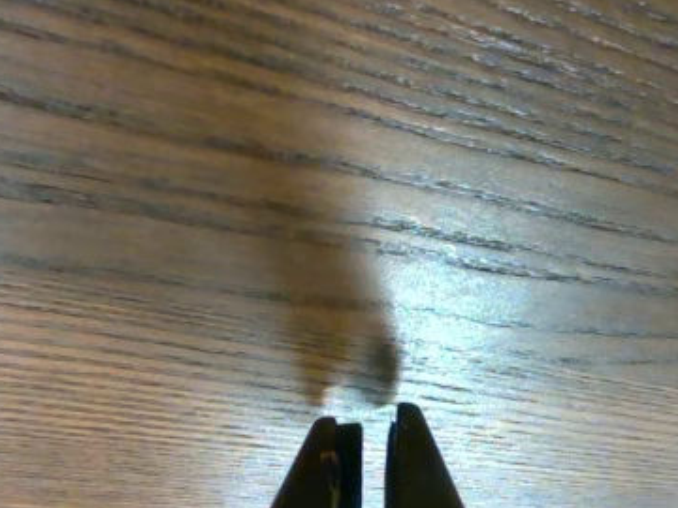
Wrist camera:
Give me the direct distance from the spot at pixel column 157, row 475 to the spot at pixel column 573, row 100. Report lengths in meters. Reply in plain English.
Just about 0.088 metres.
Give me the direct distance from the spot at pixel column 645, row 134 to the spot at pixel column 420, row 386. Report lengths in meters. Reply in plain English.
Just about 0.051 metres.
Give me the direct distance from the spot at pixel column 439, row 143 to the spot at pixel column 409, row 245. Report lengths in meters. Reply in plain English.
Just about 0.015 metres.
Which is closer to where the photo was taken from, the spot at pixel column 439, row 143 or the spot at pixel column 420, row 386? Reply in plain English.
It looks like the spot at pixel column 439, row 143 is nearer.
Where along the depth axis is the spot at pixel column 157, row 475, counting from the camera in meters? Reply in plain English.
Somewhere near 0.105 metres.
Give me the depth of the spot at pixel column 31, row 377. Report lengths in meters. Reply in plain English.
Depth: 0.087 metres.
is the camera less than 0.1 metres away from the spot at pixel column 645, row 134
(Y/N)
Y
